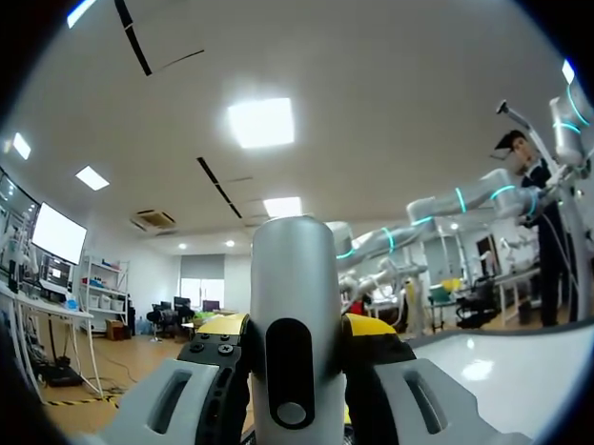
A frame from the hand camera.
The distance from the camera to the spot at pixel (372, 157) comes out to 2.45m.
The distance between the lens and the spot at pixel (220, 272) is 5.08m.
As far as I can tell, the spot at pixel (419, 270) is 1.78m from the camera.
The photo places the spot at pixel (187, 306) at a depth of 4.59m.
